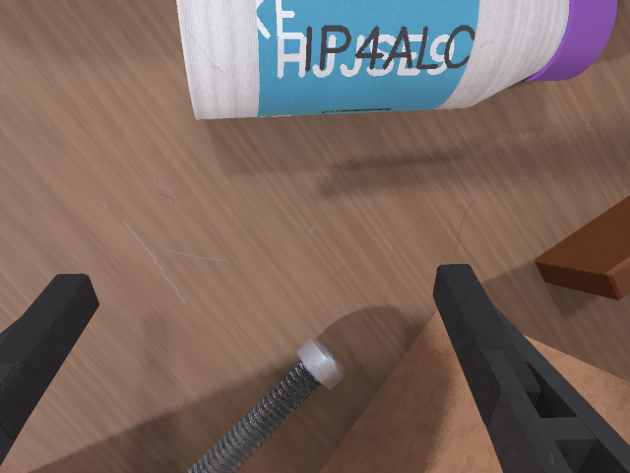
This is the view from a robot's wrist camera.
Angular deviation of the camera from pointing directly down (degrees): 13
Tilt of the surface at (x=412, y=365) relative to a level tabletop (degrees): 90
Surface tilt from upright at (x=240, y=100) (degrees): 23
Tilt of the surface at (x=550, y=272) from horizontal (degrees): 90
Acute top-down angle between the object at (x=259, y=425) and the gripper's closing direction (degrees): 41
